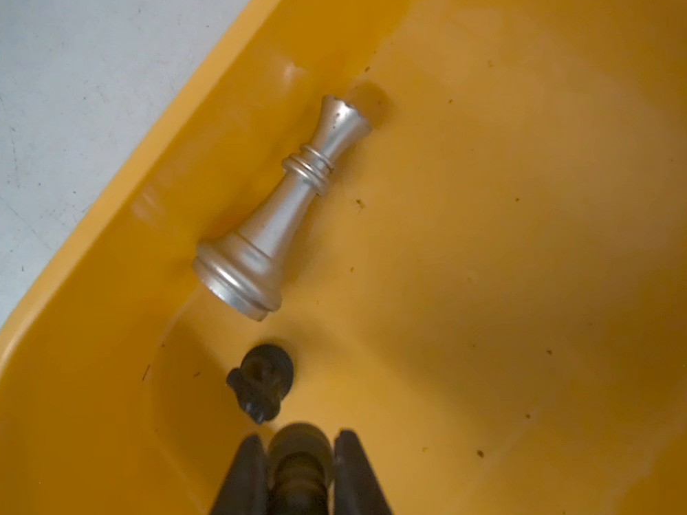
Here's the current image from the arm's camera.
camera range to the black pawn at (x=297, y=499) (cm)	8
